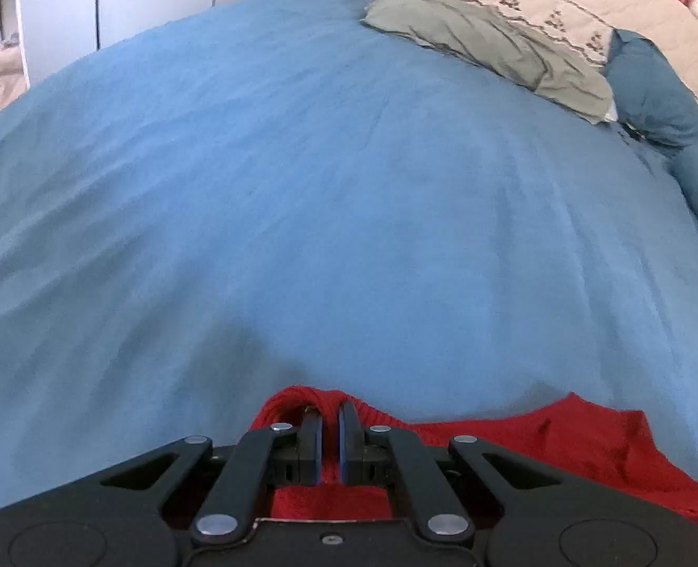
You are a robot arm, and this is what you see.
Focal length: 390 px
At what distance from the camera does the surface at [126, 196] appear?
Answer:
Approx. 24.5 cm.
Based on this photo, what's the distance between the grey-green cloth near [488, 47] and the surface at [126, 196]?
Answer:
Approx. 81.5 cm.
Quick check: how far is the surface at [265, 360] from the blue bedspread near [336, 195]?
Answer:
Approx. 15.3 cm.
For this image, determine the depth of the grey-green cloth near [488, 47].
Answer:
Approx. 71.6 cm.
